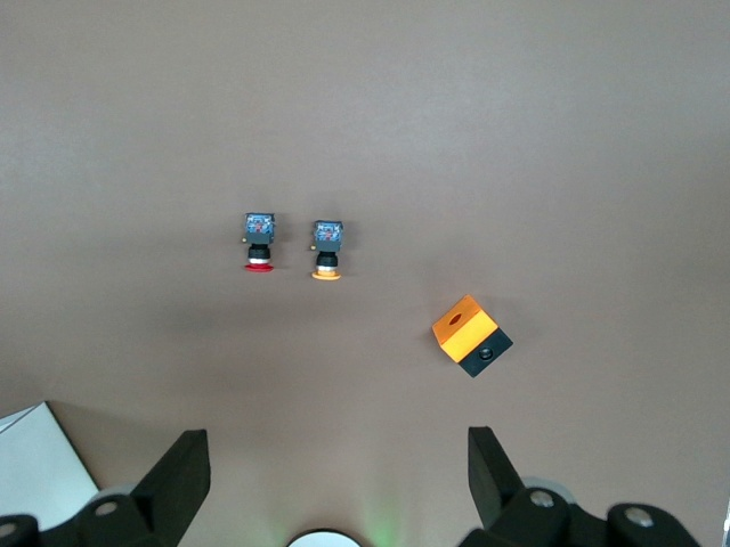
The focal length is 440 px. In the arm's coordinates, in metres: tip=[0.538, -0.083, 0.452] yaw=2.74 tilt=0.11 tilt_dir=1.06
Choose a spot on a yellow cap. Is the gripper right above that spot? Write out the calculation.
Yellow cap: at (327, 251)
Where the gripper would land: (360, 245)
Gap right in the picture ≈ -0.042 m
Gap up in the picture ≈ -0.004 m
Picture right, in the arm's axes = (cos(yaw), sin(yaw)) = (cos(2.74), sin(2.74)) = (-0.920, 0.391)
Picture up, in the arm's axes = (-sin(yaw), cos(yaw)) = (-0.391, -0.920)
Move = gap right · picture right + gap up · picture up = -0.042 · (-0.920, 0.391) + (-0.004) · (-0.391, -0.920) = (0.040, -0.013) m
Target = tip + move = (0.538, -0.083) + (0.040, -0.013) = (0.578, -0.096) m
Distance to move = √(0.040² + (-0.013)²) = 0.042 m
Lined up (within 0.02 m)? 0.042 ≥ 0.02, so no
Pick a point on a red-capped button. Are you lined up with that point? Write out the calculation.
Red-capped button: at (258, 242)
Where the gripper would land: (360, 245)
Gap right in the picture ≈ -0.132 m
Gap up in the picture ≈ 0.010 m
Picture right, in the arm's axes = (cos(yaw), sin(yaw)) = (cos(2.74), sin(2.74)) = (-0.920, 0.391)
Picture up, in the arm's axes = (-sin(yaw), cos(yaw)) = (-0.391, -0.920)
Move = gap right · picture right + gap up · picture up = -0.132 · (-0.920, 0.391) + 0.010 · (-0.391, -0.920) = (0.118, -0.061) m
Target = tip + move = (0.538, -0.083) + (0.118, -0.061) = (0.656, -0.144) m
Distance to move = √(0.118² + (-0.061)²) = 0.133 m
Lined up (within 0.02 m)? 0.133 ≥ 0.02, so no
